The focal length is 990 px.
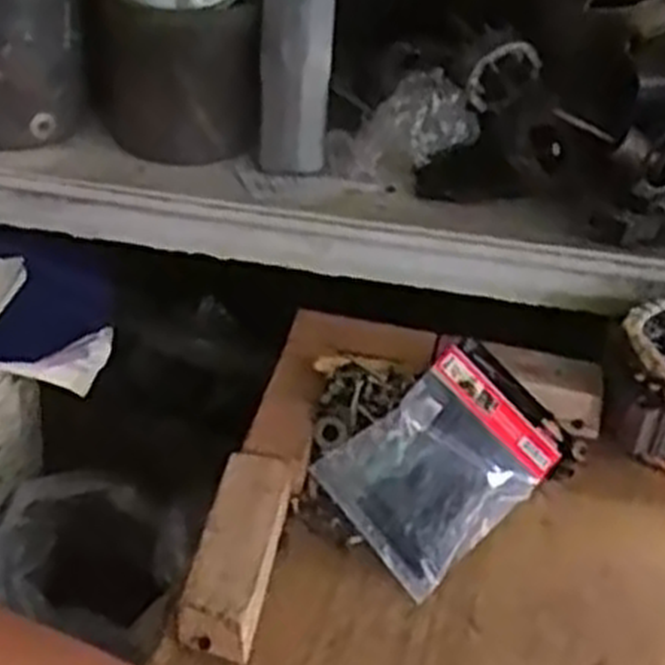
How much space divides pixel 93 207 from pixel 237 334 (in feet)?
0.577

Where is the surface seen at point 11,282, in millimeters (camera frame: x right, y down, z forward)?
(-254, -39, 764)

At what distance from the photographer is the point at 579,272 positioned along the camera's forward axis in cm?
74.1

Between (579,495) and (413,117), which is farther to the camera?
(413,117)

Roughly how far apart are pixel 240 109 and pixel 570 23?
10.72 inches

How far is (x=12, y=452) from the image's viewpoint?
2.473 feet

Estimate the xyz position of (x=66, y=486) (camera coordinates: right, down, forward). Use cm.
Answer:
(-20.2, 11.7, 74.6)

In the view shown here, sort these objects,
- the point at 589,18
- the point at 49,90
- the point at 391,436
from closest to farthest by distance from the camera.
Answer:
the point at 391,436 → the point at 589,18 → the point at 49,90

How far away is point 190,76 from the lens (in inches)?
31.17

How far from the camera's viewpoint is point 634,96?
0.709 meters

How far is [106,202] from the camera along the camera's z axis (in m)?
0.801

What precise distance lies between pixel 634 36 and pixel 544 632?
0.430 metres

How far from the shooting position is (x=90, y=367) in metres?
0.725

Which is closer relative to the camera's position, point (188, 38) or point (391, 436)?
point (391, 436)

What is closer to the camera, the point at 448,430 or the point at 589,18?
the point at 448,430

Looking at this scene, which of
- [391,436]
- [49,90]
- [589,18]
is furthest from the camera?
[49,90]

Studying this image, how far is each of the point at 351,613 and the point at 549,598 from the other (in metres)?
0.116

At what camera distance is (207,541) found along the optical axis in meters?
0.571

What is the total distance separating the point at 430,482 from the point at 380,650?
11.0 cm

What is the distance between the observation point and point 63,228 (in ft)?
2.639

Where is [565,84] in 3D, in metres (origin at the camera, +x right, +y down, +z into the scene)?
(0.183, -0.196, 0.783)

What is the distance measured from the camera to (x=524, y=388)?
2.296ft

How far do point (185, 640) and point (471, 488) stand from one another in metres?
0.204
